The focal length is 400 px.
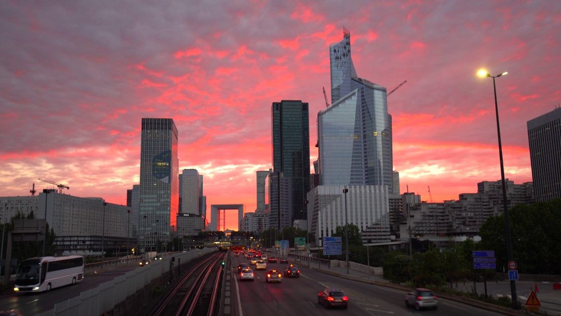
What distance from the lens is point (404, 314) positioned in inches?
1042

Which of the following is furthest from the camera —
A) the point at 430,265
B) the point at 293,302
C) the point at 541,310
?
the point at 430,265

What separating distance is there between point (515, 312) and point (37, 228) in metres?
47.0

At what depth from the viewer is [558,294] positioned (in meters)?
38.7

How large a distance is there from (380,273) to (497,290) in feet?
51.3

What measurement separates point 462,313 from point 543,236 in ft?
173

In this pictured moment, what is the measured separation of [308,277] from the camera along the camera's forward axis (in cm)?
5529

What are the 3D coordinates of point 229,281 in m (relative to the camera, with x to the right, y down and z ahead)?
(-6.35, 15.44, 50.50)

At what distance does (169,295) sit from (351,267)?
3599 centimetres

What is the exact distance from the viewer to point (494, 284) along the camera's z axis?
164 ft

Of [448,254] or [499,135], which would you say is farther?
[448,254]

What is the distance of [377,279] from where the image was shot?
4930 cm

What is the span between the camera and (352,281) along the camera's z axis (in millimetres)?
49990

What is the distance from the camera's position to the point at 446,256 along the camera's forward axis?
133 feet

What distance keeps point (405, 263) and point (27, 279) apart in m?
40.0

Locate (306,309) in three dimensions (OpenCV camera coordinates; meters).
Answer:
(1.85, 10.76, 28.73)

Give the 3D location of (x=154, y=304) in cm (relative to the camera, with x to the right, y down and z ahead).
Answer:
(-1090, 1273, 3502)

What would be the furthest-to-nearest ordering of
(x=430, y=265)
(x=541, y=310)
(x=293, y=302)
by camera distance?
(x=430, y=265), (x=293, y=302), (x=541, y=310)

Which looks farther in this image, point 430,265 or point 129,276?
point 430,265

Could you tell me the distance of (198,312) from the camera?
32.6 meters

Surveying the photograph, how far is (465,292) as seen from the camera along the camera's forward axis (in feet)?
123

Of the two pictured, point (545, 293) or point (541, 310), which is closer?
point (541, 310)

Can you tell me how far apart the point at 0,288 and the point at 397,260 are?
141 ft
